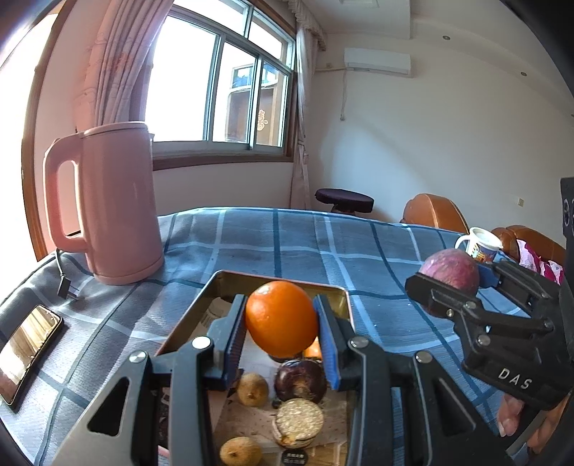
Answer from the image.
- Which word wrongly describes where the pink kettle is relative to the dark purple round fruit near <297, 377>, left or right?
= right
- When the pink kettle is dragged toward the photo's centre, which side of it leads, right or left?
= right
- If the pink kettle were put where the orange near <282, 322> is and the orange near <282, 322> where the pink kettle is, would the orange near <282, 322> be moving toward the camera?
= no
